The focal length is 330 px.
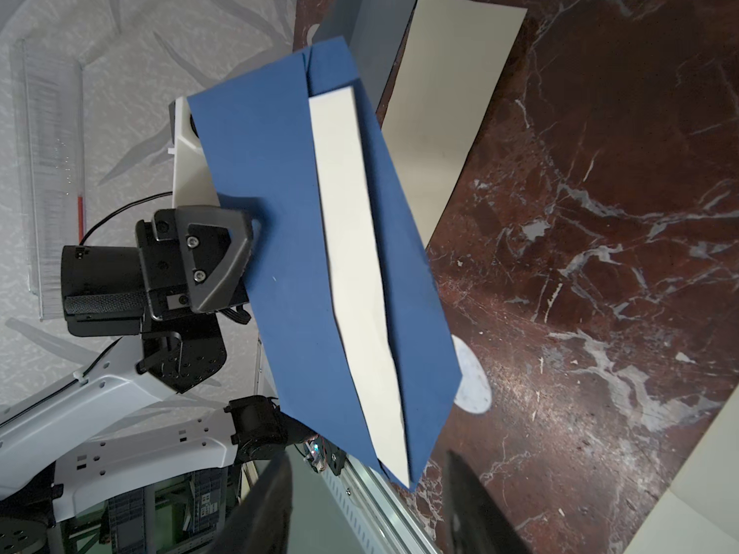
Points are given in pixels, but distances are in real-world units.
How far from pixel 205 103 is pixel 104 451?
1.402ft

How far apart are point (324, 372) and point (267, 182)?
0.106 metres

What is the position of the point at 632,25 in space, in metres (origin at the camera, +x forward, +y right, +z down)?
(0.216, 0.169, -0.151)

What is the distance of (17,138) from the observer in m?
0.495

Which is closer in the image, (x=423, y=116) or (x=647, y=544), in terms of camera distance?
(x=647, y=544)

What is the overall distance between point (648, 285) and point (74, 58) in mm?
765

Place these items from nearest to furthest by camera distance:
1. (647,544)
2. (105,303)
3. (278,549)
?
1. (278,549)
2. (647,544)
3. (105,303)

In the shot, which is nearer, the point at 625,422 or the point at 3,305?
the point at 625,422

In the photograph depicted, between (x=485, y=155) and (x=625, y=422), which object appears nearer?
(x=625, y=422)

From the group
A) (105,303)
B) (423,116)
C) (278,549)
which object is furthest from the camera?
(423,116)

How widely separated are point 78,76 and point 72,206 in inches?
7.63

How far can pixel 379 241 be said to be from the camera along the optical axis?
137 mm

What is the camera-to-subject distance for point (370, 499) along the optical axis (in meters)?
0.467

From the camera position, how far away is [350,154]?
13.0 centimetres

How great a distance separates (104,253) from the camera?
10.36 inches

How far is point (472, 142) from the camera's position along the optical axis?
31.2 centimetres

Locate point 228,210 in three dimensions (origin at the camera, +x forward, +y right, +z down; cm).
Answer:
(18.0, -7.7, -3.4)

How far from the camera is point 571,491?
0.257 metres

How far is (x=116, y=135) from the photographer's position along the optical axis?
56.2cm

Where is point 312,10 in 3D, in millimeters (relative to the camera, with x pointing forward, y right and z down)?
(557, -97, -420)

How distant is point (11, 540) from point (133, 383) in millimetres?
183

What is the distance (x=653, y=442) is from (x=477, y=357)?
0.134 meters

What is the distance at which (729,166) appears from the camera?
18.5 centimetres
